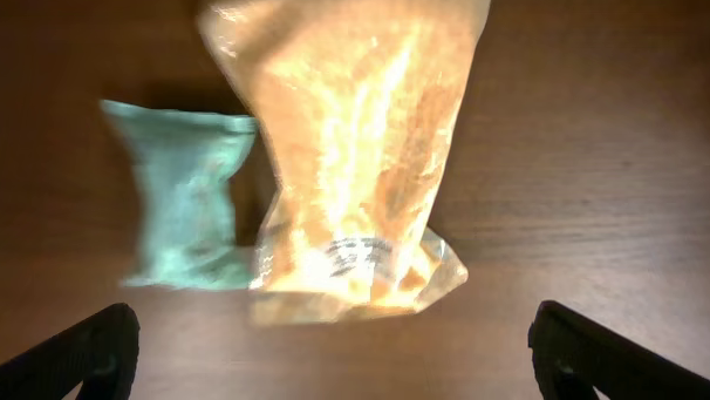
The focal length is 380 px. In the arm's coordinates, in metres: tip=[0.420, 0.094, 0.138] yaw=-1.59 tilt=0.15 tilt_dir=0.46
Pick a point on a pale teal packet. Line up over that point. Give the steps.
Pale teal packet: at (188, 147)
Spot straight below the gripper: (364, 173)
Offset right in the picture ≈ -0.102 m
Offset up in the picture ≈ 0.015 m
Picture right, in the arm's axes = (cos(yaw), sin(yaw)) = (cos(-1.59), sin(-1.59)) = (-0.019, -1.000)
Picture up, in the arm's axes = (-sin(yaw), cos(yaw)) = (1.000, -0.019)
Move = offset right × picture right + offset up × picture up = -0.102 × (-0.019, -1.000) + 0.015 × (1.000, -0.019) = (0.017, 0.102) m
Target = tip + move = (0.420, 0.094) + (0.017, 0.102) = (0.437, 0.196) m
Distance to move = √(0.017² + 0.102²) = 0.103 m
Lined up to begin with (within 0.02 m)? 0.103 ≥ 0.02, so no
